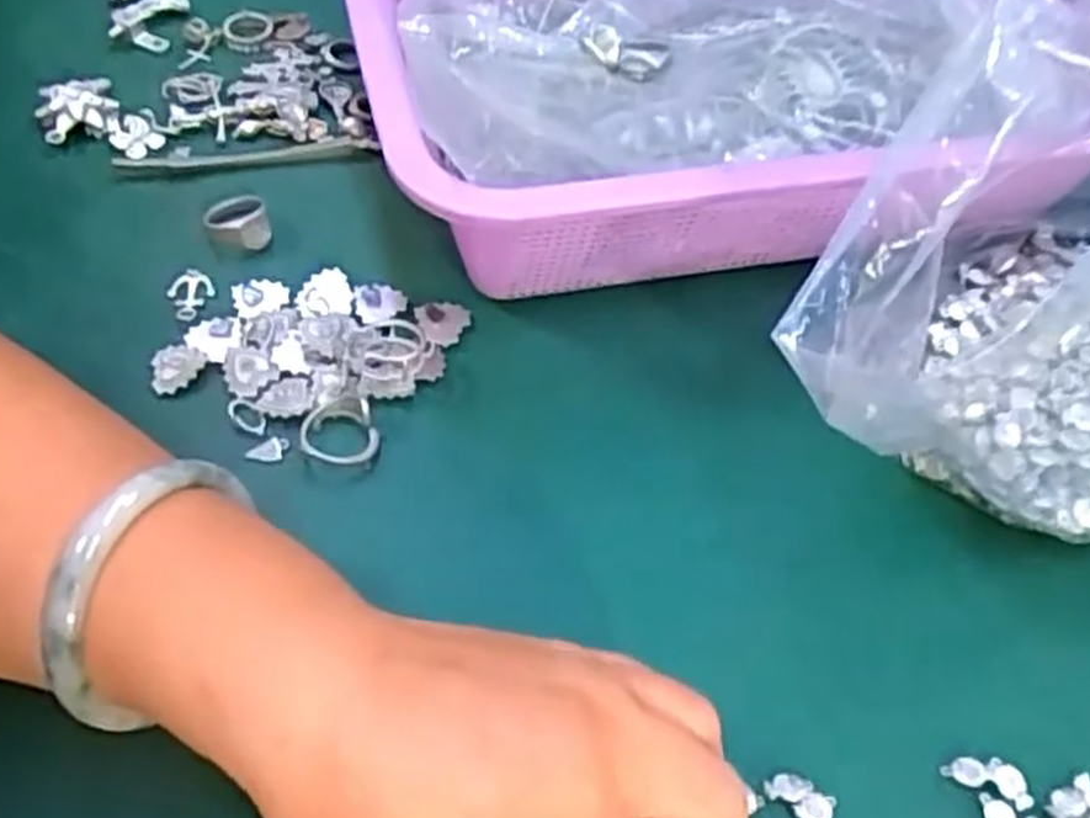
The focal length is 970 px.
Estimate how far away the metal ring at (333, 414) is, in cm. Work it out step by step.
Opposite edges: (298, 433), (380, 433)
True span ≈ 2.7 cm
Apparent span = 380 - 298 = 82 px
Depth = focal length × true span / apparent span = 970 × 2.7 / 82 = 31.9 cm
